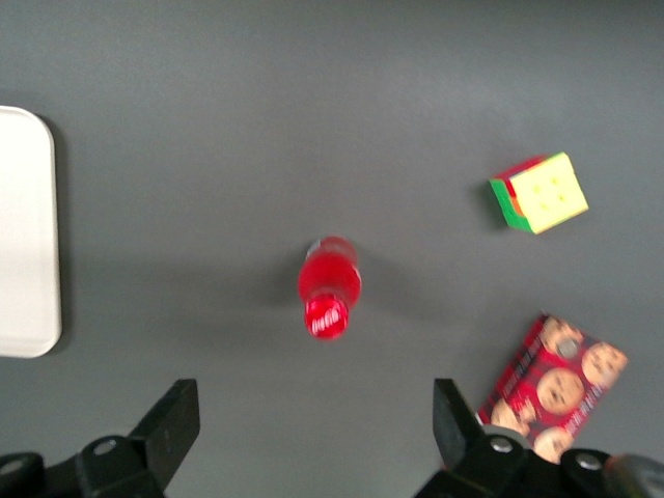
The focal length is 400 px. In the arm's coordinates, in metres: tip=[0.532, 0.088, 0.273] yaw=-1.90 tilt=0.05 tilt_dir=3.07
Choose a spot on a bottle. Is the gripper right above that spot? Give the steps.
Bottle: pixel (328, 282)
Spot straight below the gripper: (320, 300)
Error right in the picture ≈ 0.004 m
Error up in the picture ≈ 0.004 m
Picture right, in the arm's axes = (cos(yaw), sin(yaw)) = (cos(-1.90), sin(-1.90)) = (-0.323, -0.946)
Picture up, in the arm's axes = (-sin(yaw), cos(yaw)) = (0.946, -0.323)
Move = error right * picture right + error up * picture up = 0.004 * (-0.323, -0.946) + 0.004 * (0.946, -0.323) = (0.002, -0.005) m
Goal = tip + move = (0.532, 0.088) + (0.002, -0.005) = (0.534, 0.083) m
Length of the move = sqrt(0.002^2 + (-0.005)^2) = 0.005 m
Lined up (within 0.02 m)? 0.005 < 0.02, so yes
